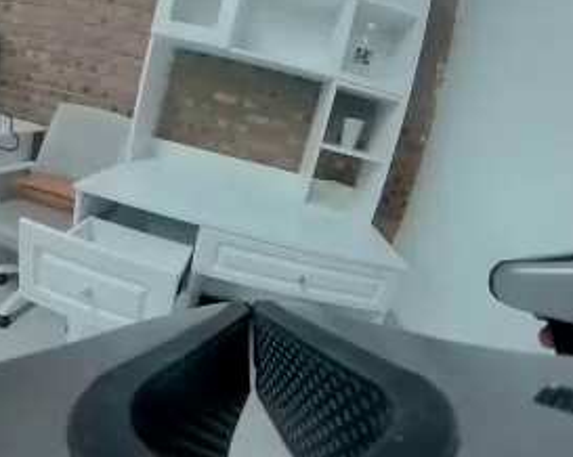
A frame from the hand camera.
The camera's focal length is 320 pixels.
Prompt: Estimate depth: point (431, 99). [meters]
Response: 1.44

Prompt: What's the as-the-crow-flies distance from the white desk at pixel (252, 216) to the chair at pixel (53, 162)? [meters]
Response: 1.03

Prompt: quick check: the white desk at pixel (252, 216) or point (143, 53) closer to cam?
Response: white desk at pixel (252, 216)

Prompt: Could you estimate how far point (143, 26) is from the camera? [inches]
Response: 46

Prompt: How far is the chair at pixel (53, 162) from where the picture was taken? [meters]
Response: 1.23

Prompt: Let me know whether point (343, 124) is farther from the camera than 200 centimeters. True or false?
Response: False

